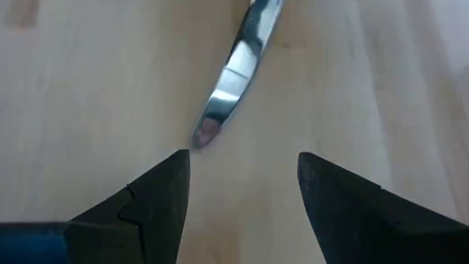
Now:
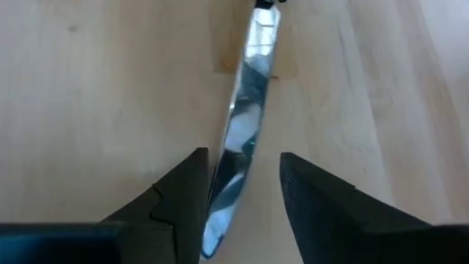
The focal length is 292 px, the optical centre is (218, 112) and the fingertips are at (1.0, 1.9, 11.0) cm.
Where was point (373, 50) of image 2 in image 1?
[378, 35]
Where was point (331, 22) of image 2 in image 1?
[340, 5]
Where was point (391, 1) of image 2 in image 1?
out of view
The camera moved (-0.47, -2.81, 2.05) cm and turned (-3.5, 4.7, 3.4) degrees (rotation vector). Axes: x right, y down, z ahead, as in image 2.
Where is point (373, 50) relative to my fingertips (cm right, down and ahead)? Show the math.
Same point in image 1: (378, 35)
Lens distortion: small
Without the rotation = (378, 35) rotated by (3.5, -4.7, -3.4) degrees = (346, 11)
Shift in y = 11 - 50 = -39 px
Pixels from centre = 11 - 112 = -101 px
Depth = (focal length · move down - pixels from centre · move ahead) / shift = (292 · (-2.81) - (-101) · 2.05) / (-39) = (-820.52 - (-207.05)) / (-39) = -613.47 / (-39) = 15.7 cm
Right of the camera = (x - centre x) · depth / focal length = (373 - 218) · 15.7 / 292 = 8.3 cm
Down from the camera = (y - centre y) · depth / focal length = (50 - 112) · 15.7 / 292 = -3.3 cm
From the fingertips = (right, down, depth) - fingertips = (8.3, -3.3, 15.7) - (1.0, 1.9, 11.0) = (7.3, -5.2, 4.7) cm
Between the fingers? no
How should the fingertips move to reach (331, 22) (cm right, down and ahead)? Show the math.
Same point in image 1: (340, 5)
Lens distortion: small
Without the rotation = (340, 5) rotated by (3.5, -4.7, -3.4) degrees = (308, -19)
Shift in y = -19 - 22 = -41 px
Pixels from centre = -19 - 112 = -131 px
Depth = (focal length · move down - pixels from centre · move ahead) / shift = (292 · (-2.81) - (-131) · 2.05) / (-41) = (-820.52 - (-268.55)) / (-41) = -551.97 / (-41) = 13.5 cm
Right of the camera = (x - centre x) · depth / focal length = (331 - 218) · 13.5 / 292 = 5.2 cm
Down from the camera = (y - centre y) · depth / focal length = (22 - 112) · 13.5 / 292 = -4.2 cm
From the fingertips = (right, down, depth) - fingertips = (5.2, -4.2, 13.5) - (1.0, 1.9, 11.0) = (4.2, -6.1, 2.5) cm
Between the fingers? no
